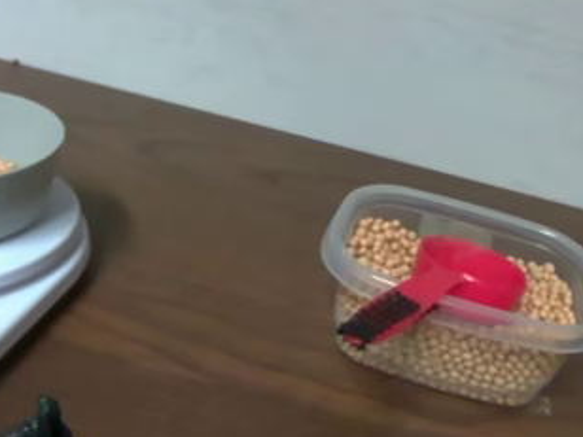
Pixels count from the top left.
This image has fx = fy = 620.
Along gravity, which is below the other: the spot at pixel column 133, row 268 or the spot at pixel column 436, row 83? spot at pixel column 133, row 268
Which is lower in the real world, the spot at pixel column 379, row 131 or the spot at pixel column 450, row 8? spot at pixel column 379, row 131
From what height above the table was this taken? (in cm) 24.4
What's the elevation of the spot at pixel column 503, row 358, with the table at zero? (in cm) 4.2
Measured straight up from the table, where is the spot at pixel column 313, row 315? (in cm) 0.0
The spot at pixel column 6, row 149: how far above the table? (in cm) 5.7
